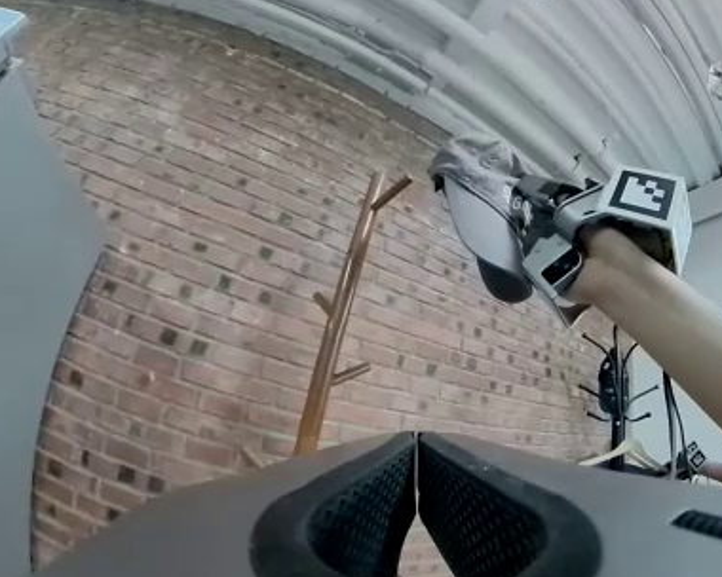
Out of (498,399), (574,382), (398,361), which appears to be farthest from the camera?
(574,382)

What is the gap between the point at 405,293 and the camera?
92.7cm

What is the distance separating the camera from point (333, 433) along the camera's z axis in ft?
2.379

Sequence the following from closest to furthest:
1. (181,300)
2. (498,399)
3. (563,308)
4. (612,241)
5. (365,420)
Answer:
(612,241) < (563,308) < (181,300) < (365,420) < (498,399)

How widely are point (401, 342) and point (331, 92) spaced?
3.393 ft

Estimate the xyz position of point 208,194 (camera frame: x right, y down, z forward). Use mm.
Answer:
(-446, -269, 785)

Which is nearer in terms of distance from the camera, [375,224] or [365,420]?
[365,420]

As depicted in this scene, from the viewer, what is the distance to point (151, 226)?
0.706 m

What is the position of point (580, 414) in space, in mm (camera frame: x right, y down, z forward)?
(1074, 641, 1094)

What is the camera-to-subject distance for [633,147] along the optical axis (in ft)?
3.915

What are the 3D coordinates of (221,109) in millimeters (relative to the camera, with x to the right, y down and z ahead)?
(-493, -605, 870)

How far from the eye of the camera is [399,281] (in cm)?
93.4

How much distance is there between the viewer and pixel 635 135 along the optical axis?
1.128 meters

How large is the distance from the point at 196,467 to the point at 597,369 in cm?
184.1

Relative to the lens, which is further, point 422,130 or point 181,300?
point 422,130

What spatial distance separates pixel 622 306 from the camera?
0.174m

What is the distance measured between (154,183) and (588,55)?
1.885 meters

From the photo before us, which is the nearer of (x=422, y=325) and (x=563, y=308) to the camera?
(x=563, y=308)

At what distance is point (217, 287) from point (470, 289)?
2.774ft

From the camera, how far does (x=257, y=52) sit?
0.996 meters

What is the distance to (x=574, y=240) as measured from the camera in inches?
8.36

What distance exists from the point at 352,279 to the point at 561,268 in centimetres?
32.1

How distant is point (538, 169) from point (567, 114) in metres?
0.355
